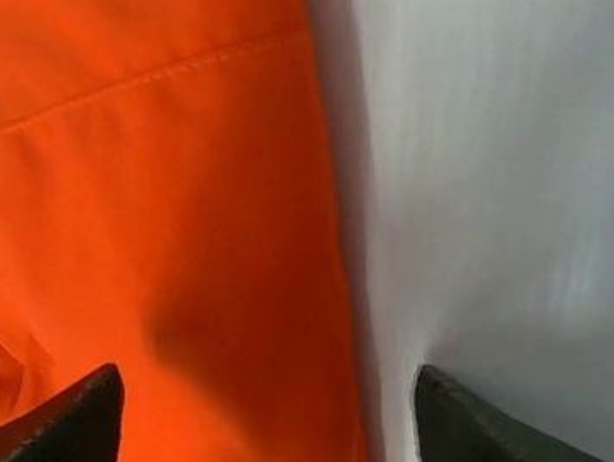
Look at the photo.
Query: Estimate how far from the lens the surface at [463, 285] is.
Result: Roughly 14.0 cm
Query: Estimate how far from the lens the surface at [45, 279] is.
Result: Roughly 21.1 cm
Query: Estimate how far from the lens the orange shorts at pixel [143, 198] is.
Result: Roughly 17.3 cm
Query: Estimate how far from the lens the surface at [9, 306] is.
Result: Roughly 23.8 cm
